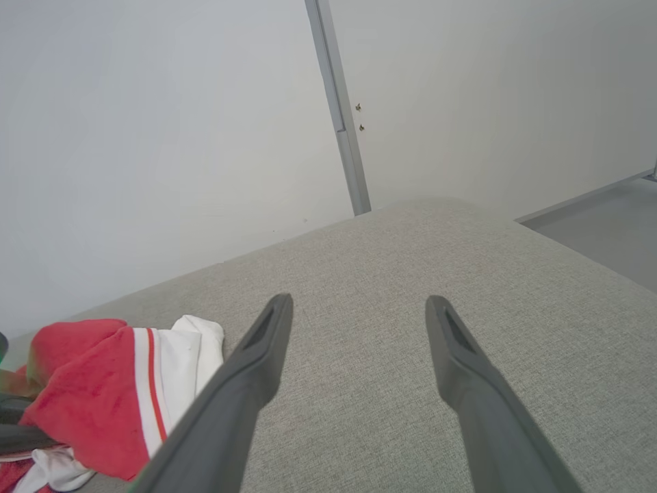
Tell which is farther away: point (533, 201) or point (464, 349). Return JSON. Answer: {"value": "point (533, 201)"}
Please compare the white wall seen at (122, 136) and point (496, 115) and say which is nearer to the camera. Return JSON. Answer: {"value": "white wall seen at (122, 136)"}
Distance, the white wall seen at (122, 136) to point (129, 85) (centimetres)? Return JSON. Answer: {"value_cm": 7.5}
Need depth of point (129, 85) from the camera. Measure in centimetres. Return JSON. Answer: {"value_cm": 51.2}
